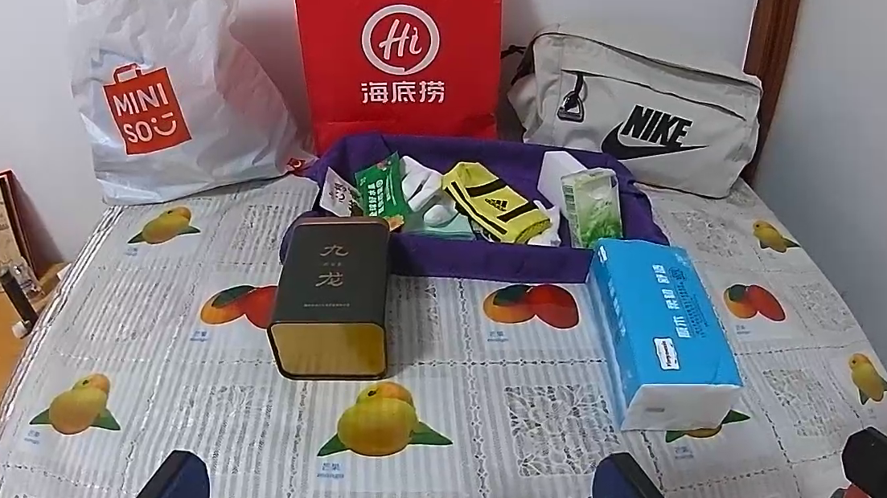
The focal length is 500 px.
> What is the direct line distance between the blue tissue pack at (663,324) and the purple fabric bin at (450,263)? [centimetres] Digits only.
18.9
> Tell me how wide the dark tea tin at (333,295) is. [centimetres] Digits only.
7.6
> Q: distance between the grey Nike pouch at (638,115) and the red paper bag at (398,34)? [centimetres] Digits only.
30.0
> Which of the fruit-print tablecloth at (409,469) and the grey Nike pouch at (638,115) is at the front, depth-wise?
fruit-print tablecloth
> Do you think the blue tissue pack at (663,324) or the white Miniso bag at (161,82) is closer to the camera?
blue tissue pack
